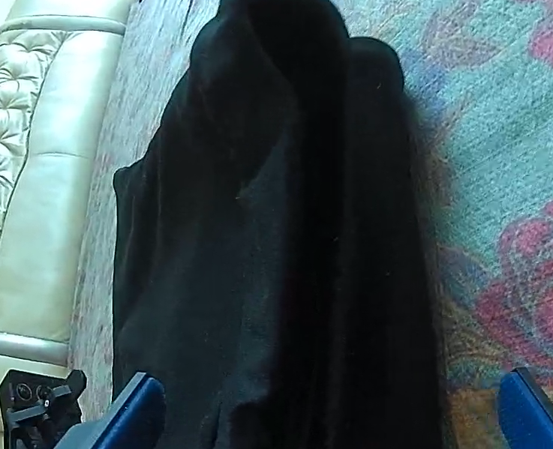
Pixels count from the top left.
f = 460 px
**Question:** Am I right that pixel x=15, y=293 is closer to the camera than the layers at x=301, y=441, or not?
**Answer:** no

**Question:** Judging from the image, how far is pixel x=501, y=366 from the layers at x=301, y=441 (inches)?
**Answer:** 2.7 in

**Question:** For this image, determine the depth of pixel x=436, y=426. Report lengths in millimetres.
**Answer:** Around 132 mm.

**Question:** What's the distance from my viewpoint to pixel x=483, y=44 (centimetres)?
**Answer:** Around 15.0 cm.

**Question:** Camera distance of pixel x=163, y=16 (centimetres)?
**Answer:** That's 96.1 cm.

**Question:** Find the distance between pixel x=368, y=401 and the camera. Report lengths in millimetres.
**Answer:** It's roughly 137 mm from the lens.

